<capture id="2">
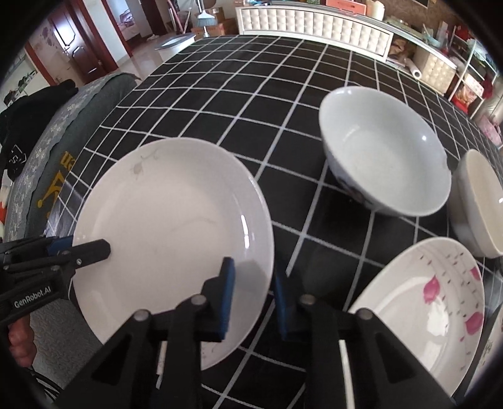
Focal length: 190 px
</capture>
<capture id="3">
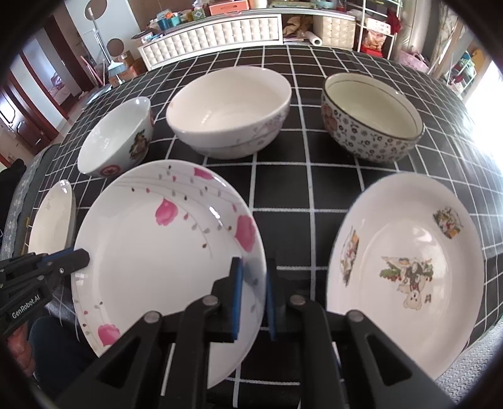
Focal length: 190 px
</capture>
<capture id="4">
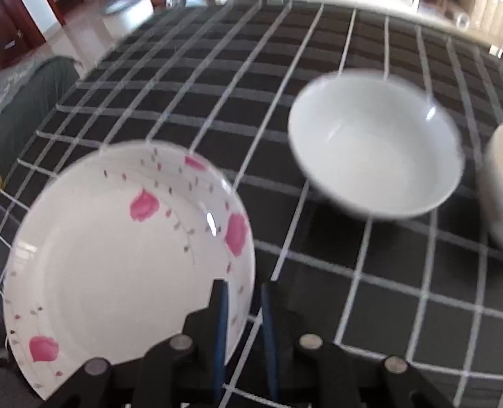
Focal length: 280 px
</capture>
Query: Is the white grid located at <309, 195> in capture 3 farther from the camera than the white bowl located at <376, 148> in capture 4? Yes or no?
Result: No.
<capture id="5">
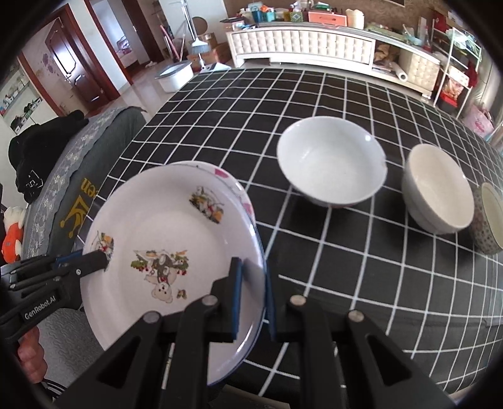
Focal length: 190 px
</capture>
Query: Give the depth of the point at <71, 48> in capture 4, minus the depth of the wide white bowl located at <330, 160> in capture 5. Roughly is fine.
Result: 1.27 m.
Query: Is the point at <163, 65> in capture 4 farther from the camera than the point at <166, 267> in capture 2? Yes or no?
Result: Yes.
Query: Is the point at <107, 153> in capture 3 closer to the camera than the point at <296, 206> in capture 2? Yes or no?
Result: No.
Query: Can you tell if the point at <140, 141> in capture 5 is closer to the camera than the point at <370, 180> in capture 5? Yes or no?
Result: No.
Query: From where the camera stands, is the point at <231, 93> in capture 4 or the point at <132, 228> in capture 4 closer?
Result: The point at <132, 228> in capture 4.
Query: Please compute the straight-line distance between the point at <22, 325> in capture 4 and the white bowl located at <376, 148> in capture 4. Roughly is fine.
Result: Around 0.29 m.
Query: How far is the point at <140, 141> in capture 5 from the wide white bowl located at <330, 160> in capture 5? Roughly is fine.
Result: Around 0.36 m.
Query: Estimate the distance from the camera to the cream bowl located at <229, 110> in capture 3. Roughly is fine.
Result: Around 0.18 m.
